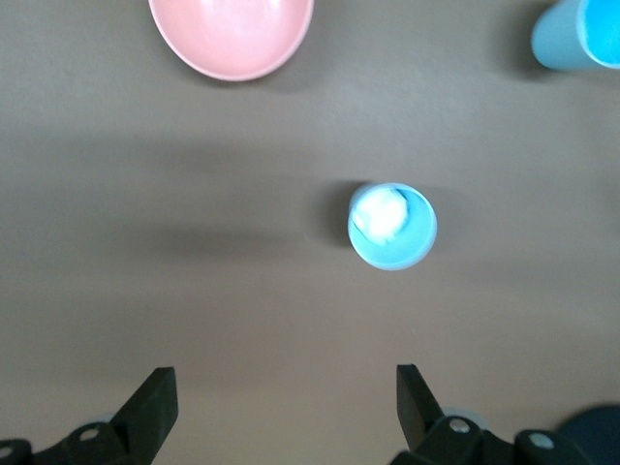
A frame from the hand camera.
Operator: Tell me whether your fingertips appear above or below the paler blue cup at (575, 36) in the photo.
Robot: below
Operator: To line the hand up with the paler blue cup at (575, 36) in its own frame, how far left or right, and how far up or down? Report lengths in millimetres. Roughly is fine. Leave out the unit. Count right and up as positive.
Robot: [223, 201]
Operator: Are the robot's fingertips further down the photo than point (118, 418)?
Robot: no
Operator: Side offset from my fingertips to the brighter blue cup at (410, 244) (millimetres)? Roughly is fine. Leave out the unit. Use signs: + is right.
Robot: 108
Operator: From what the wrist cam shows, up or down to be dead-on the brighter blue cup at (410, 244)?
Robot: up
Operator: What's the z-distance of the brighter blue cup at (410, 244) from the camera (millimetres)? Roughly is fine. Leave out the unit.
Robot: 364
